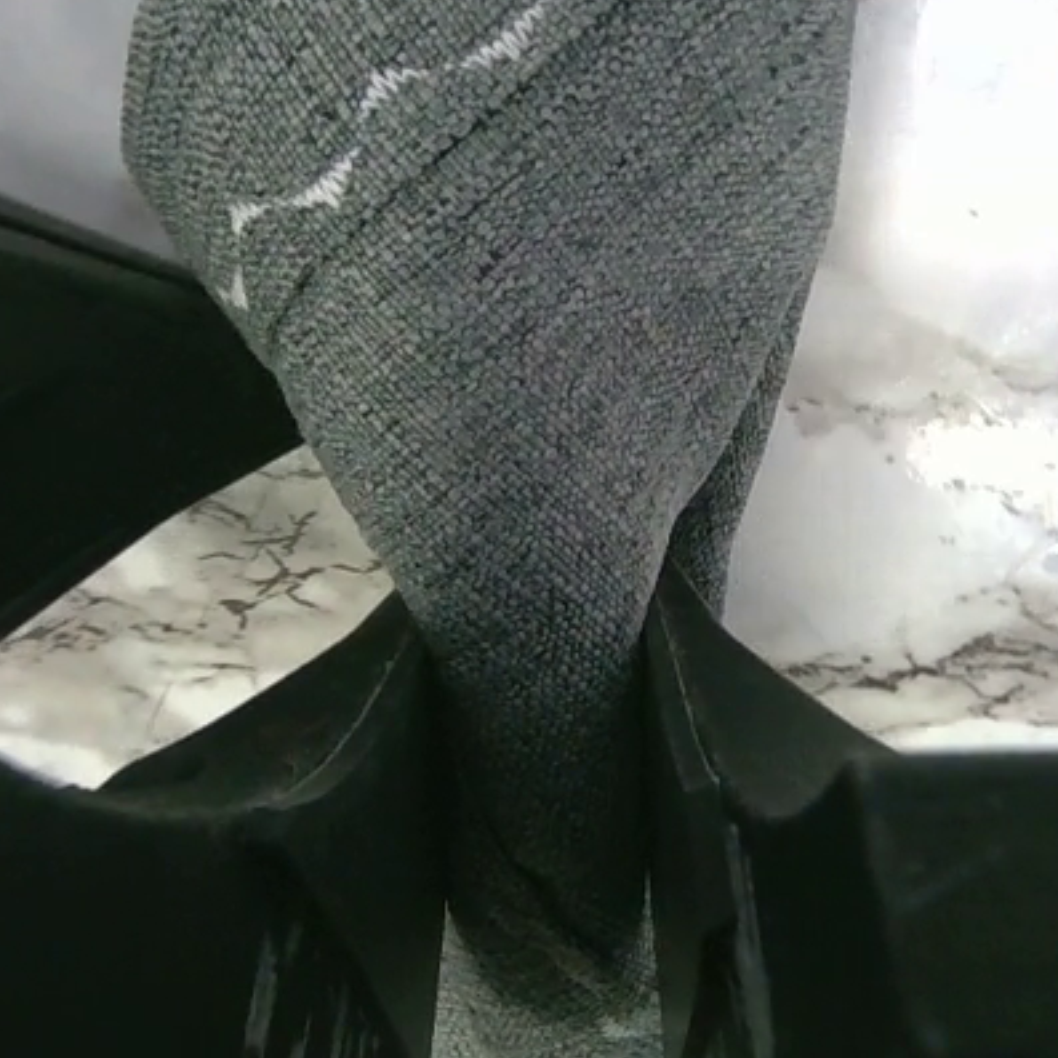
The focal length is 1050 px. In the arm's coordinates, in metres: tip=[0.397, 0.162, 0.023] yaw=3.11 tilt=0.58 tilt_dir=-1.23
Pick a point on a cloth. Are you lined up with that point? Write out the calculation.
Cloth: pixel (489, 75)
Where the gripper would land: (563, 552)
Offset right in the image: about 0.008 m (as if seen from straight overhead; perspective puts the point's pixel left of the landing spot)
Offset up in the image: about 0.067 m
Image right, in the arm's axes = (cos(yaw), sin(yaw)) = (cos(3.11), sin(3.11)) = (-1.000, 0.032)
Image up, in the arm's axes = (-sin(yaw), cos(yaw)) = (-0.032, -1.000)
Move = offset right * image right + offset up * image up = 0.008 * (-1.000, 0.032) + 0.067 * (-0.032, -1.000) = (-0.010, -0.067) m
New position = tip + move = (0.397, 0.162) + (-0.010, -0.067) = (0.387, 0.095) m
Distance to move = sqrt((-0.010)^2 + (-0.067)^2) = 0.068 m
Lined up (within 0.02 m)? 0.068 >= 0.02, so no
